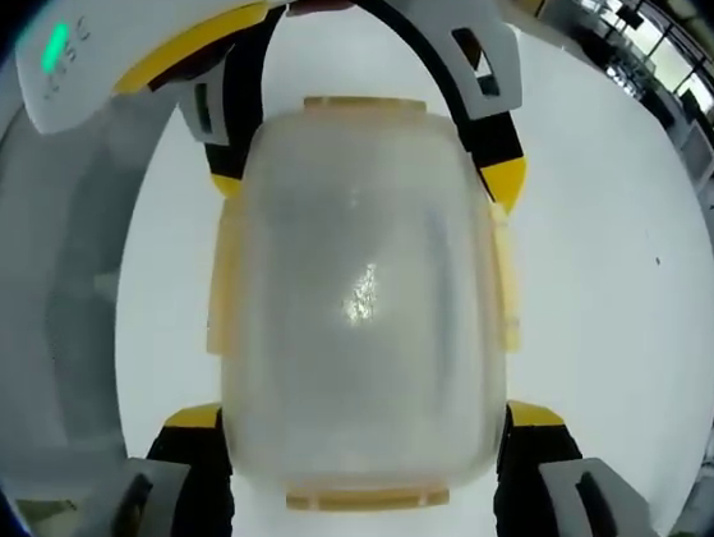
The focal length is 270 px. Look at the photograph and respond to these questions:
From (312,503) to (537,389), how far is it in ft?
0.547

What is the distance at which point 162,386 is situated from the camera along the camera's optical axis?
145mm

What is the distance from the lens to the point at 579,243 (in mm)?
180

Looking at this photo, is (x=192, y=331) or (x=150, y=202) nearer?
(x=192, y=331)

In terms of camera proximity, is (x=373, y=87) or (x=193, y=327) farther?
(x=373, y=87)

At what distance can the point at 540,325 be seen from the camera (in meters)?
0.161

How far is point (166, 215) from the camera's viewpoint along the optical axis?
0.178 metres

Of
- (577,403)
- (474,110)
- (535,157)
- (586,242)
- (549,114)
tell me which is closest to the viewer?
(474,110)

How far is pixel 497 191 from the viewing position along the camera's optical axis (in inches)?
3.90

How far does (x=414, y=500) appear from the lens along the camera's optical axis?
0.222 feet

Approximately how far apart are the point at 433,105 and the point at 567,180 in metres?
0.151

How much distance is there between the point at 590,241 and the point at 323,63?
1.050 ft

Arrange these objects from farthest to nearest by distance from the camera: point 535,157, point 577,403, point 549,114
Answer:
point 549,114, point 535,157, point 577,403

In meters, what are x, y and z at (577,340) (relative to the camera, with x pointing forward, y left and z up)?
(0.158, -0.177, -0.056)

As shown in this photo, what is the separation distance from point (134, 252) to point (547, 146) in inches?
15.68

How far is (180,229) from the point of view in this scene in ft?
0.575

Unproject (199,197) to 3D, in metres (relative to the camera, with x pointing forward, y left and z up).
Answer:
(0.182, 0.123, 0.056)

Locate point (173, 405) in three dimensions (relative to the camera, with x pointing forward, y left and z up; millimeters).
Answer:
(142, 132, -96)

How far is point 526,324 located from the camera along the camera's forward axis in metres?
0.162

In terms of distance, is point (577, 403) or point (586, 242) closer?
point (577, 403)

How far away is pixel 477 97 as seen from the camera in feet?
0.216

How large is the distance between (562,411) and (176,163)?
386 mm

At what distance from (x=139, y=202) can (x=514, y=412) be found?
11.71 inches
